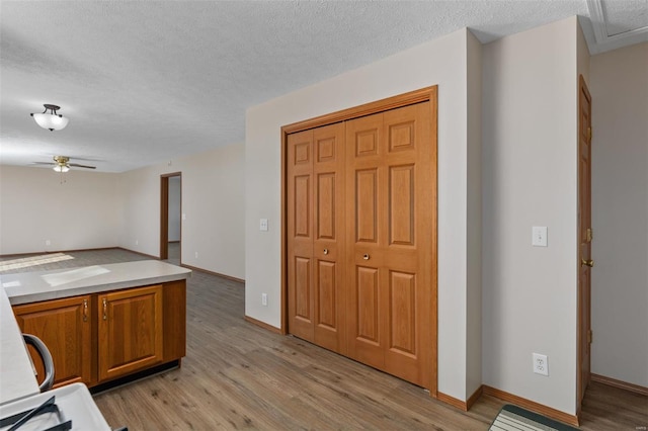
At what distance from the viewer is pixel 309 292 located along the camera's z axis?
3.22 metres

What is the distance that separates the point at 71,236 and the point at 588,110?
11631 mm

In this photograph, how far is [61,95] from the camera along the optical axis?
343 cm

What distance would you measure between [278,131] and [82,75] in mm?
1759

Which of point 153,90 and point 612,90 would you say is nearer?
point 612,90

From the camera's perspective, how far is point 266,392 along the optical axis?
7.81ft

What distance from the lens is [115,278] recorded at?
2.34 meters

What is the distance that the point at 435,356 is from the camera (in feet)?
7.61

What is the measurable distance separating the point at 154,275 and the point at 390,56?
241 centimetres

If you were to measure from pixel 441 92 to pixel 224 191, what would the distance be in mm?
4737

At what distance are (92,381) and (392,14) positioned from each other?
3022mm

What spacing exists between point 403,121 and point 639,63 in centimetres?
165

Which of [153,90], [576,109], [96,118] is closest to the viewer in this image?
[576,109]

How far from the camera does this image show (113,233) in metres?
10.4

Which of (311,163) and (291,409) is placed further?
(311,163)

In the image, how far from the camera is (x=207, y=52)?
8.29ft

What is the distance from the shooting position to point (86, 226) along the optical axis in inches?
389

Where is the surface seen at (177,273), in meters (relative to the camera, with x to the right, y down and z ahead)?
(-1.12, 0.45, 2.59)

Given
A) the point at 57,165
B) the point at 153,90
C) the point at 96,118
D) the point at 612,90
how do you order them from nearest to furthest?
the point at 612,90
the point at 153,90
the point at 96,118
the point at 57,165

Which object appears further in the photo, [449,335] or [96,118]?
[96,118]

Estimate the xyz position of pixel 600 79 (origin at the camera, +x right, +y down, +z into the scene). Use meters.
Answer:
(2.05, -1.01, 2.50)

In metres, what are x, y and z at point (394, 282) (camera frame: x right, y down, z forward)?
(0.53, 0.51, 2.57)

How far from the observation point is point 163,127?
15.8 ft
